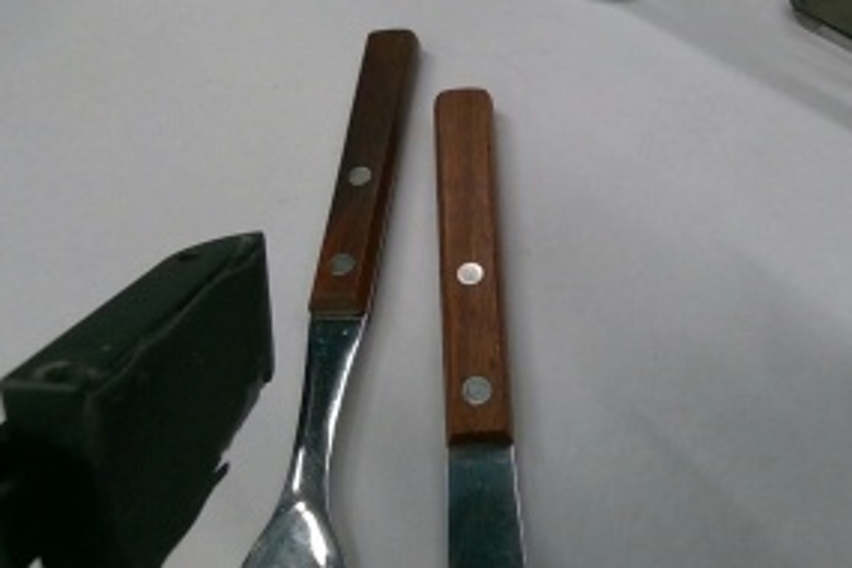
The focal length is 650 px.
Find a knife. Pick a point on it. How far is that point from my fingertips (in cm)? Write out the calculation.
Where the fingertips would meet: pixel (553, 247), depth ≈ 11.2 cm
Knife: pixel (485, 530), depth ≈ 11.6 cm
Forward = object depth − fingertip depth = 11.6 − 11.2 = 0.4 cm
Right of the fingertips ≈ -1.2 cm
Down from the fingertips ≈ 5.1 cm
Straight-line distance = √(forward² + right² + down²) = √(0.4² + (-1.2)² + 5.1²) = 5.3 cm
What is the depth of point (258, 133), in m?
0.190
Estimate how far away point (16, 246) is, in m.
0.169
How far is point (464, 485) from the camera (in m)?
0.121
